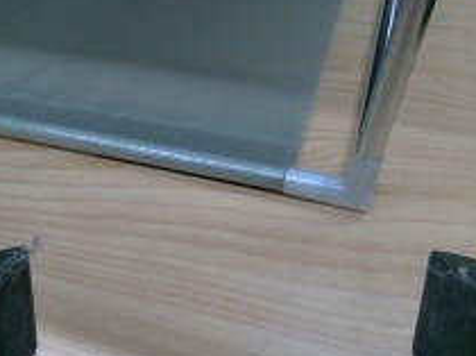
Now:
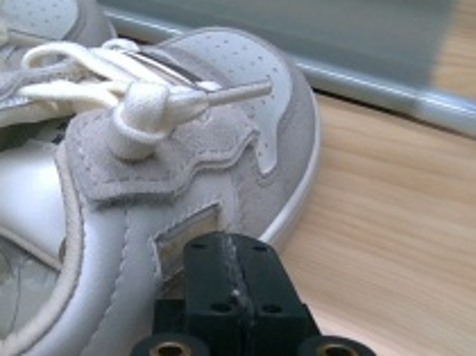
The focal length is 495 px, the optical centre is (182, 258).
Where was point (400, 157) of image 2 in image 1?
[272, 231]
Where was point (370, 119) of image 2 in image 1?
[247, 198]
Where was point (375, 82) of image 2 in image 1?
[246, 166]
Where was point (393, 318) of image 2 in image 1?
out of view
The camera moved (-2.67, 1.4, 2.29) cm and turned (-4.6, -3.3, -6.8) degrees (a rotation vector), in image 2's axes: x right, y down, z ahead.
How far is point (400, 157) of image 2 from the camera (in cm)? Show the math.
In image 1: (272, 231)
Lens distortion: small
Without the rotation = (272, 231) rotated by (4.6, 3.3, 6.8) degrees = (307, 203)
Parallax in x = 307 - 400 = -93 px
Pixels from centre = 307 - 182 = 125 px
Depth = (focal length · move right - pixels from centre · move ahead) / parallax = (495 · (-2.67) - 125 · 2.29) / (-93) = (-1321.65 - 286.25) / (-93) = -1607.9 / (-93) = 17.3 cm
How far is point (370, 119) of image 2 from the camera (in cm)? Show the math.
In image 1: (247, 198)
Lens distortion: small
Without the rotation = (247, 198) rotated by (4.6, 3.3, 6.8) degrees = (286, 167)
Parallax in x = 286 - 370 = -84 px
Pixels from centre = 286 - 182 = 104 px
Depth = (focal length · move right - pixels from centre · move ahead) / parallax = (495 · (-2.67) - 104 · 2.29) / (-84) = (-1321.65 - 238.16) / (-84) = -1559.81 / (-84) = 18.6 cm
